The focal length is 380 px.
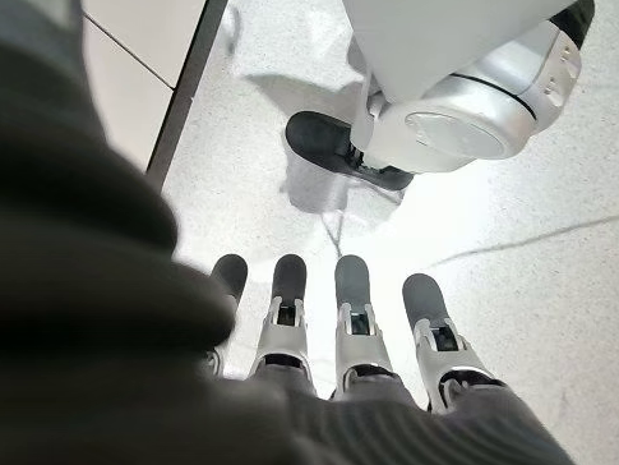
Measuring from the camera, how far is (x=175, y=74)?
47.2cm

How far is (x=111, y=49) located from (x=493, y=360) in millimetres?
552

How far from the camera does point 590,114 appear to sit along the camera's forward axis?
1.650 ft

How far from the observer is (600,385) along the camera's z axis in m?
0.475

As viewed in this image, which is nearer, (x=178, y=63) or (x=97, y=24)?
(x=97, y=24)

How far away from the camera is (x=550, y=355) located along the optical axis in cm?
48.1

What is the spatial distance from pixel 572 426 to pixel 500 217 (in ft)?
0.890

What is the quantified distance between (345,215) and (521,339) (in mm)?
270

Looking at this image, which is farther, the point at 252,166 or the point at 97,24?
the point at 252,166

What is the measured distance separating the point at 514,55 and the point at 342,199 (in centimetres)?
31.7

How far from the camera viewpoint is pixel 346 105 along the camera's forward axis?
531mm

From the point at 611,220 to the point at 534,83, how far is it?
0.370 m

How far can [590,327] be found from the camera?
0.480 metres

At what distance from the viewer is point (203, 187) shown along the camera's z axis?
531mm

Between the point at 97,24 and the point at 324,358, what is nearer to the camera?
the point at 97,24

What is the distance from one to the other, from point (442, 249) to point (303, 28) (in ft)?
1.146

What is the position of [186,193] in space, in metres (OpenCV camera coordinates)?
(-0.173, -0.055, 0.532)

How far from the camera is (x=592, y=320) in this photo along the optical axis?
1.578 feet

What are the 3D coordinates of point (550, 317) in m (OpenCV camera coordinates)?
(0.298, 0.106, 0.485)

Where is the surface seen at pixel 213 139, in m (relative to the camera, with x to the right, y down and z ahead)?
(-0.134, -0.129, 0.533)

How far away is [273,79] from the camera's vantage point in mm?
534
